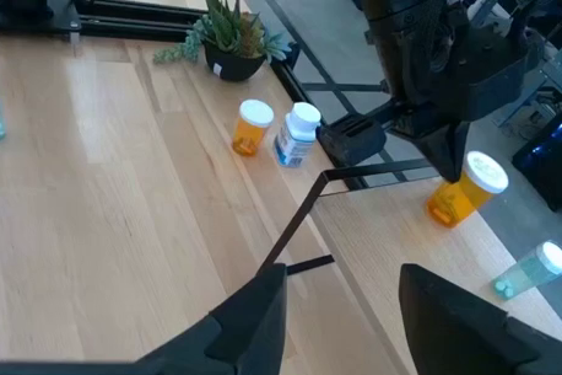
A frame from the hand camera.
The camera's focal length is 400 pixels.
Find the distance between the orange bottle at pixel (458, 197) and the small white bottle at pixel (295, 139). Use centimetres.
24.5 cm
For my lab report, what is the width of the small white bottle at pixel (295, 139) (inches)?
1.9 in
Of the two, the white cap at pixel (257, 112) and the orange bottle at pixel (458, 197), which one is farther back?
the white cap
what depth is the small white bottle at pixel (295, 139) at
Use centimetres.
54.0 cm
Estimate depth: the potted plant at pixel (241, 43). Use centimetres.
58.3 cm
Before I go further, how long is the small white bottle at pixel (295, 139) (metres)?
0.091 m
